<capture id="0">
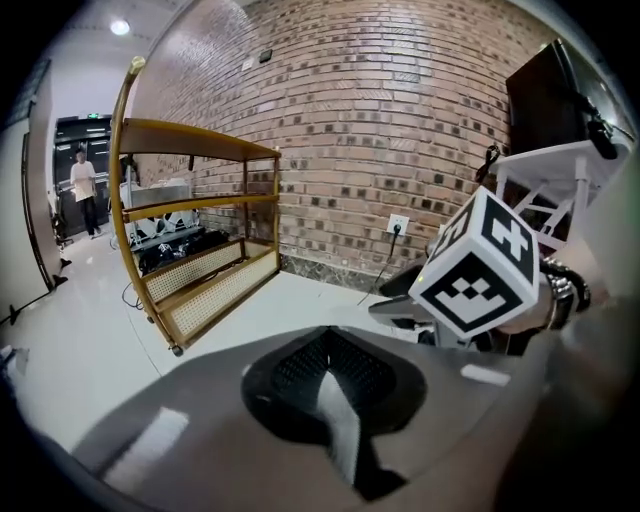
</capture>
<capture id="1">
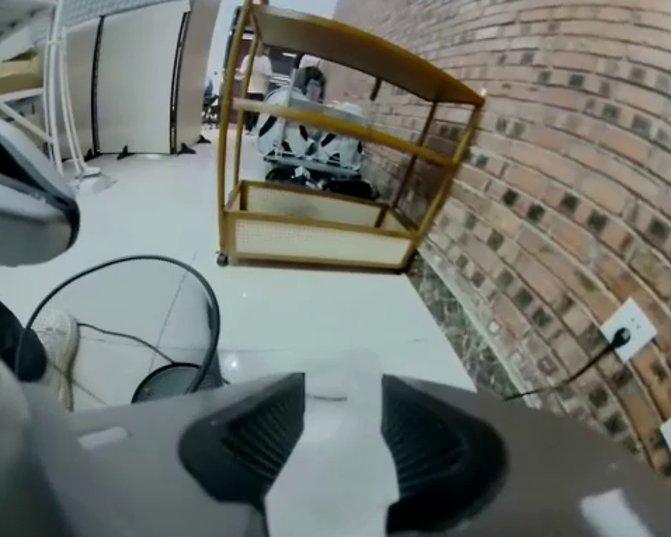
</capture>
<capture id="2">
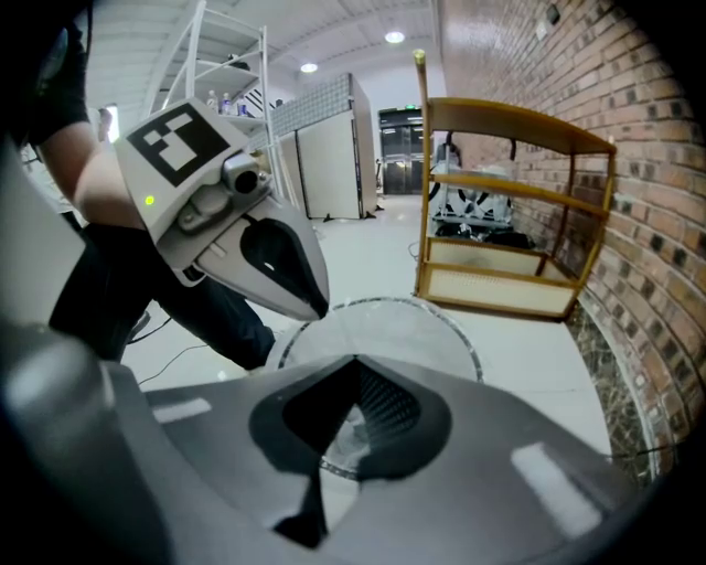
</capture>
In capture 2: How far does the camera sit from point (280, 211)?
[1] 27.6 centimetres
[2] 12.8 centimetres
2
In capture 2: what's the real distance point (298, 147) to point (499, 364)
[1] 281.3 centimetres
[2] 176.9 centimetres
1
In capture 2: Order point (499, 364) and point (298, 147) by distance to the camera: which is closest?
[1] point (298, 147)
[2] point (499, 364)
2
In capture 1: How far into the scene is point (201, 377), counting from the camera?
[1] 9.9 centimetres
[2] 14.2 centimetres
2
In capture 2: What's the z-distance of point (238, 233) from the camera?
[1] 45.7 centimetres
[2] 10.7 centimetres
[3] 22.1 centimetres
2
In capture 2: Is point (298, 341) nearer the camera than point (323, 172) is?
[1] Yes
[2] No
1
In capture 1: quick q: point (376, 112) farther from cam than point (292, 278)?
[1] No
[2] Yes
2
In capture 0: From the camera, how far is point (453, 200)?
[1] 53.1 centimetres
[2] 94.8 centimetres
1
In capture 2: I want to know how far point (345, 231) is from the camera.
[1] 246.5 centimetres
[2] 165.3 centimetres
2
